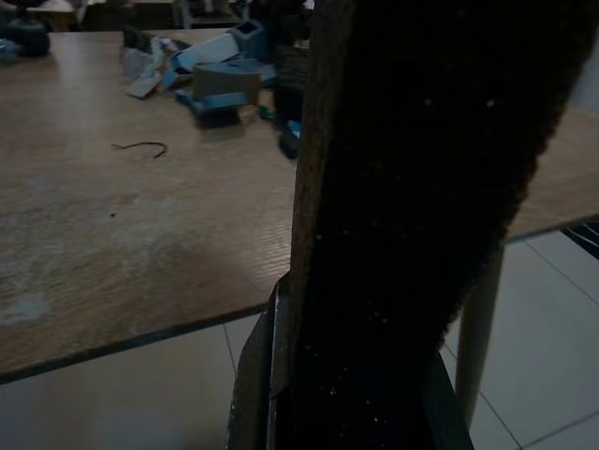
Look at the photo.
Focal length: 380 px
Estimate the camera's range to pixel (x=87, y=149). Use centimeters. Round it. 36
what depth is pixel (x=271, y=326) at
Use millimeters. 78
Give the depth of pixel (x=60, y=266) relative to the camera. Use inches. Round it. 9
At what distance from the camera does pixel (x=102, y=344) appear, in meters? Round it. 0.20
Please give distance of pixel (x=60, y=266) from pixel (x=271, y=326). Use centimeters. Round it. 22
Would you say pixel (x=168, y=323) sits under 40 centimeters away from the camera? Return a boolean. True
